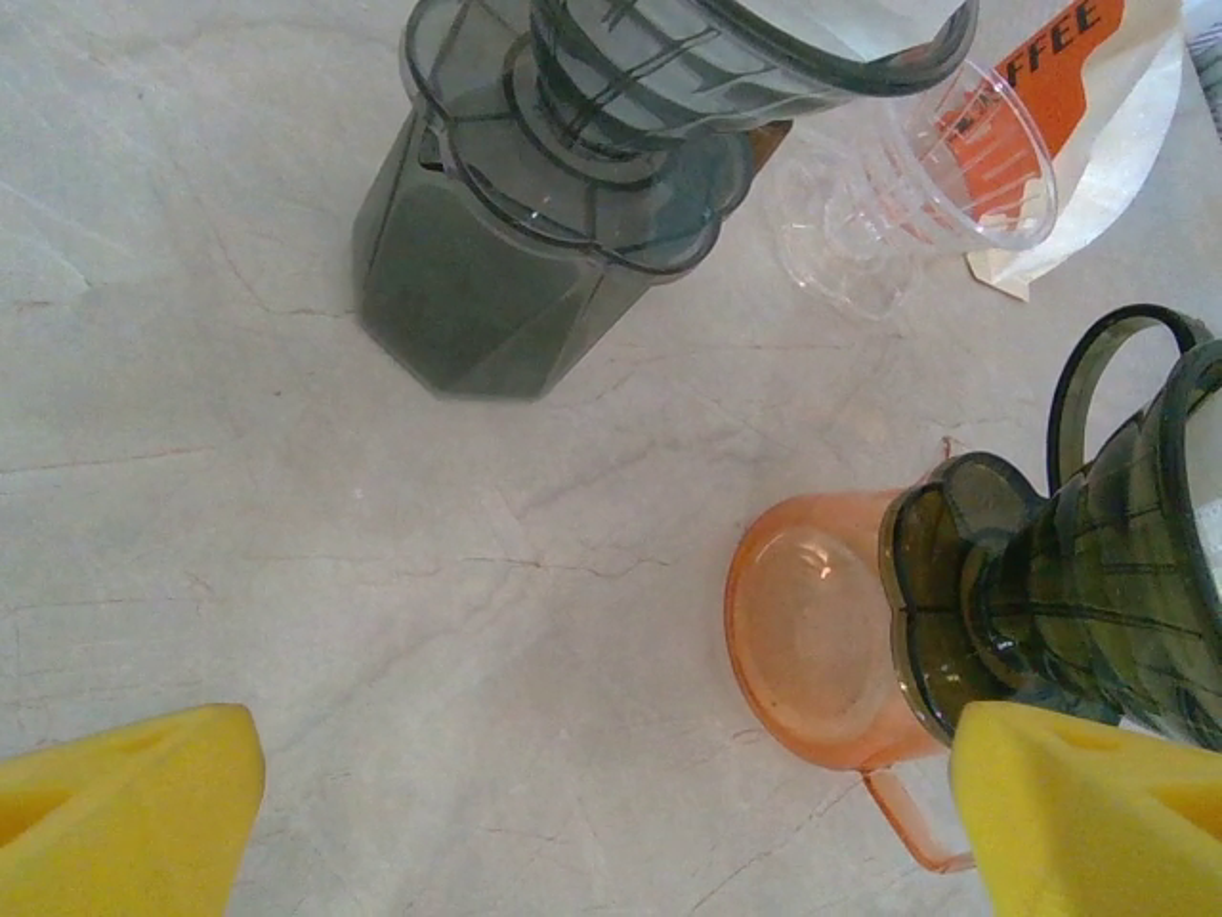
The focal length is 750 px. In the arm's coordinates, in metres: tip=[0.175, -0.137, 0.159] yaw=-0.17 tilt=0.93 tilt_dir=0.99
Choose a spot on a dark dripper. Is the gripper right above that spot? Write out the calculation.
Dark dripper: pixel (556, 172)
Where the gripper would land: (362, 750)
Error right in the image ~ 0.012 m
Error up in the image ~ 0.130 m
Image right, in the arm's axes = (cos(yaw), sin(yaw)) = (cos(-0.17), sin(-0.17)) = (0.986, -0.169)
Image up, in the arm's axes = (-sin(yaw), cos(yaw)) = (0.169, 0.986)
Move = error right * image right + error up * image up = 0.012 * (0.986, -0.169) + 0.130 * (0.169, 0.986) = (0.034, 0.126) m
New position = tip + move = (0.175, -0.137) + (0.034, 0.126) = (0.209, -0.011) m
Length of the move = sqrt(0.034**2 + 0.126**2) = 0.131 m
Lined up (within 0.02 m)? 0.131 >= 0.02, so no
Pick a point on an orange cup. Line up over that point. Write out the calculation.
Orange cup: pixel (821, 640)
Where the gripper would land: (362, 750)
Error right in the image ~ 0.160 m
Error up in the image ~ 0.038 m
Image right, in the arm's axes = (cos(yaw), sin(yaw)) = (cos(-0.17), sin(-0.17)) = (0.986, -0.169)
Image up, in the arm's axes = (-sin(yaw), cos(yaw)) = (0.169, 0.986)
Move = error right * image right + error up * image up = 0.160 * (0.986, -0.169) + 0.038 * (0.169, 0.986) = (0.164, 0.010) m
New position = tip + move = (0.175, -0.137) + (0.164, 0.010) = (0.339, -0.127) m
Length of the move = sqrt(0.164**2 + 0.010**2) = 0.164 m
Lined up to begin with (within 0.02 m)? 0.164 >= 0.02, so no
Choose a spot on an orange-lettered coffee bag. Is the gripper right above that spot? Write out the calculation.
Orange-lettered coffee bag: pixel (1089, 86)
Where the gripper would land: (362, 750)
Error right in the image ~ 0.310 m
Error up in the image ~ 0.313 m
Image right, in the arm's axes = (cos(yaw), sin(yaw)) = (cos(-0.17), sin(-0.17)) = (0.986, -0.169)
Image up, in the arm's axes = (-sin(yaw), cos(yaw)) = (0.169, 0.986)
Move = error right * image right + error up * image up = 0.310 * (0.986, -0.169) + 0.313 * (0.169, 0.986) = (0.359, 0.256) m
New position = tip + move = (0.175, -0.137) + (0.359, 0.256) = (0.534, 0.119) m
Length of the move = sqrt(0.359**2 + 0.256**2) = 0.441 m
Lined up (within 0.02 m)? 0.441 >= 0.02, so no
